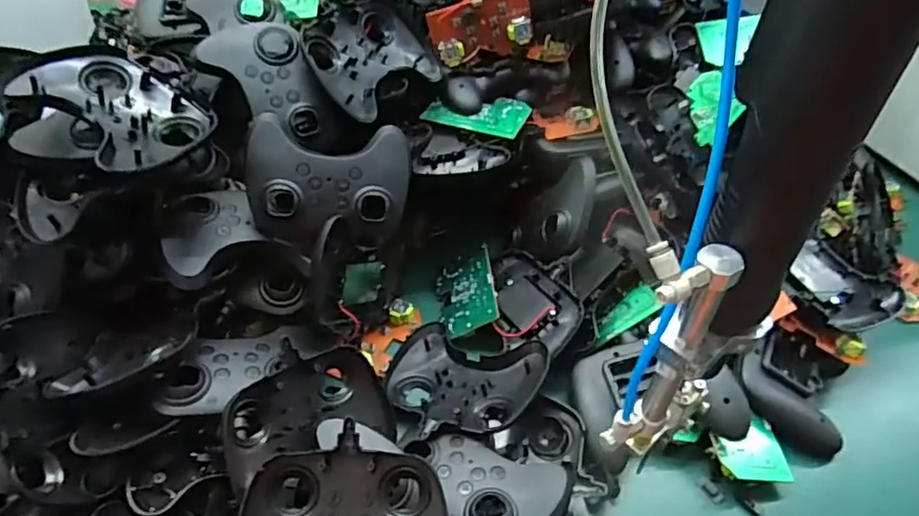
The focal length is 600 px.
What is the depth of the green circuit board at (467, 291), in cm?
52.7
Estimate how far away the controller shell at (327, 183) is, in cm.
45.8
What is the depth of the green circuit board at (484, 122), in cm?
54.4
